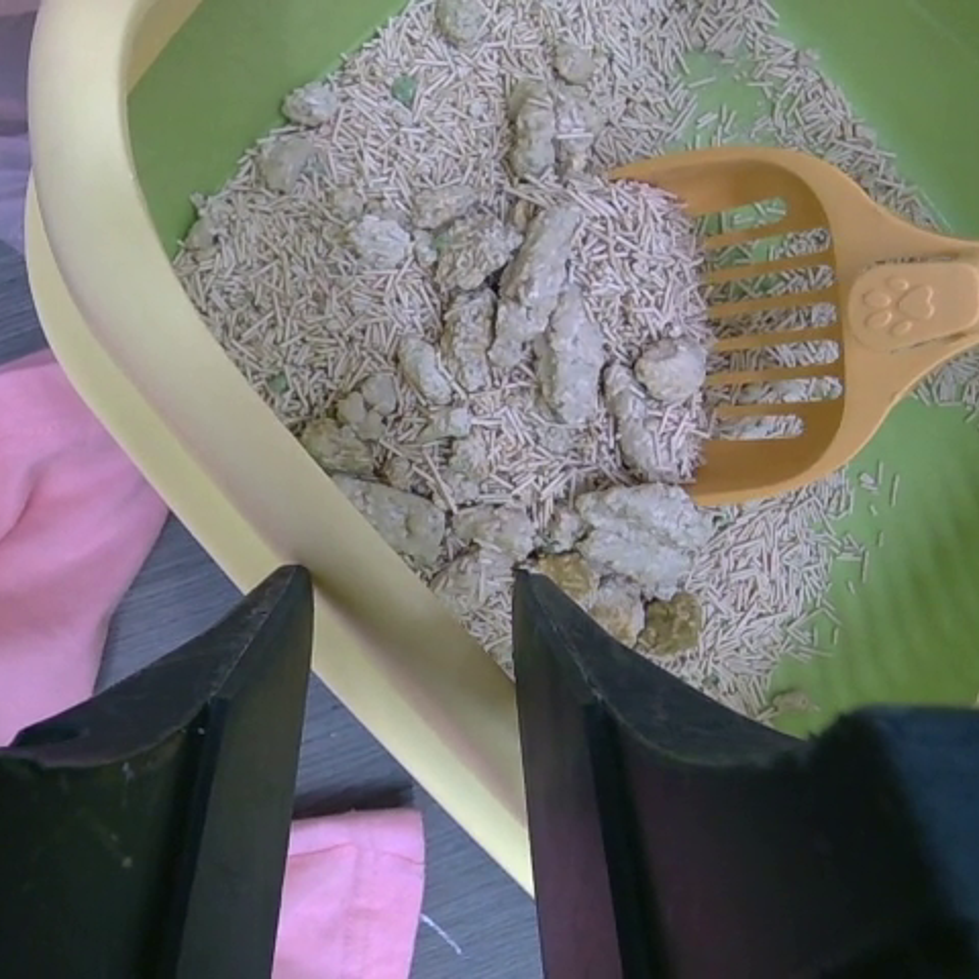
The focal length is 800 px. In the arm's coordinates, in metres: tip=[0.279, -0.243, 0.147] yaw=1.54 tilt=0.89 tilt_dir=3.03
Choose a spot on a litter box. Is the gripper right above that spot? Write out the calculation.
Litter box: at (204, 66)
Going straight down, the gripper lands at: (409, 584)
Offset right in the picture ≈ -0.050 m
Offset up in the picture ≈ 0.130 m
Picture right, in the arm's axes = (cos(yaw), sin(yaw)) = (cos(1.54), sin(1.54)) = (0.031, 1.000)
Picture up, in the arm's axes = (-sin(yaw), cos(yaw)) = (-1.000, 0.031)
Move = offset right × picture right + offset up × picture up = -0.050 × (0.031, 1.000) + 0.130 × (-1.000, 0.031) = (-0.132, -0.046) m
New position = tip + move = (0.279, -0.243) + (-0.132, -0.046) = (0.147, -0.289) m
Length of the move = √((-0.132)² + (-0.046)²) = 0.140 m
Lined up (within 0.02 m)? 0.140 ≥ 0.02, so no
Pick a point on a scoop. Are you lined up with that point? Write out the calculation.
Scoop: at (916, 294)
Going straight down, the gripper lands at: (409, 584)
Offset right in the picture ≈ 0.119 m
Offset up in the picture ≈ 0.066 m
Picture right, in the arm's axes = (cos(yaw), sin(yaw)) = (cos(1.54), sin(1.54)) = (0.031, 1.000)
Picture up, in the arm's axes = (-sin(yaw), cos(yaw)) = (-1.000, 0.031)
Move = offset right × picture right + offset up × picture up = 0.119 × (0.031, 1.000) + 0.066 × (-1.000, 0.031) = (-0.062, 0.121) m
New position = tip + move = (0.279, -0.243) + (-0.062, 0.121) = (0.217, -0.122) m
Length of the move = √((-0.062)² + 0.121²) = 0.136 m
Lined up (within 0.02 m)? 0.136 ≥ 0.02, so no
